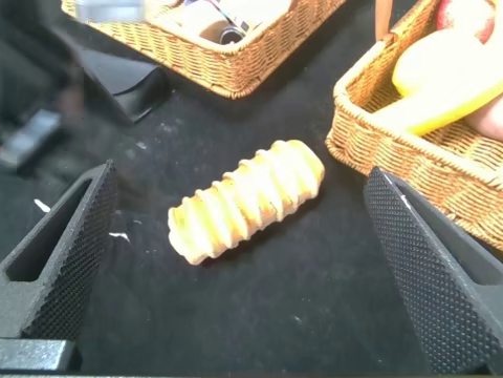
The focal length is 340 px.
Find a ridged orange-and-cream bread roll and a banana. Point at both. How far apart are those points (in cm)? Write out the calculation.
Ridged orange-and-cream bread roll: pixel (261, 192), depth ≈ 28.5 cm
Banana: pixel (446, 100), depth ≈ 27.5 cm
Offset across the image ≈ 16.8 cm
Depth offset = 28.5 − 27.5 = 1.0 cm
Total distance = √(offset across the image² + depth offset²) = √(16.8² + 1.0²) = 16.8 cm
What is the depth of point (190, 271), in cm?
29.4
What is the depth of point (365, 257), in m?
0.27
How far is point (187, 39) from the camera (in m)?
0.36
